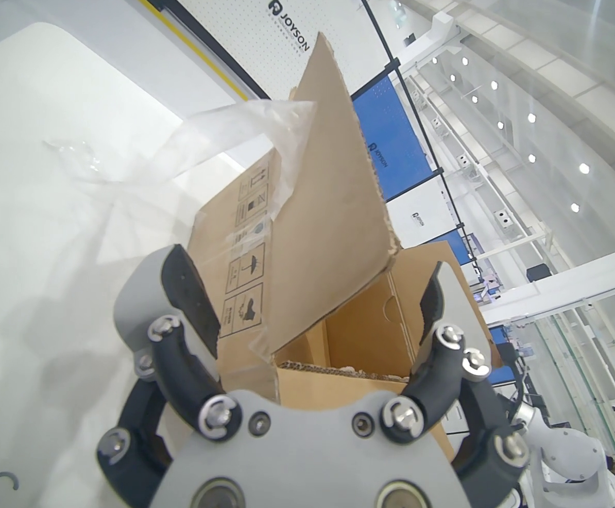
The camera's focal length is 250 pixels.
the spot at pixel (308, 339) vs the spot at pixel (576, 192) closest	the spot at pixel (308, 339)
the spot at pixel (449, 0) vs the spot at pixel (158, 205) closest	the spot at pixel (158, 205)
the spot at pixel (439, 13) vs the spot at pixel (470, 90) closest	the spot at pixel (439, 13)
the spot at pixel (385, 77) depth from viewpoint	2.0 m
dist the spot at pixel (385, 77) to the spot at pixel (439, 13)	4.5 m
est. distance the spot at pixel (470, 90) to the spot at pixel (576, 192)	3.2 m
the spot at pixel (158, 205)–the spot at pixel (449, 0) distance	7.4 m
